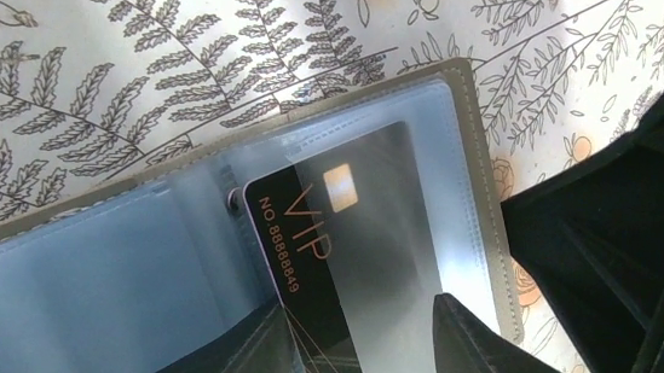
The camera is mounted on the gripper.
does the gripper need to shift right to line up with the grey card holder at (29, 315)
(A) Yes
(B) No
B
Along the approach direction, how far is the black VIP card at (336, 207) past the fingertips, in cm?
1.4 centimeters
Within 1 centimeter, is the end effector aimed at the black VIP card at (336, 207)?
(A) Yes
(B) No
B
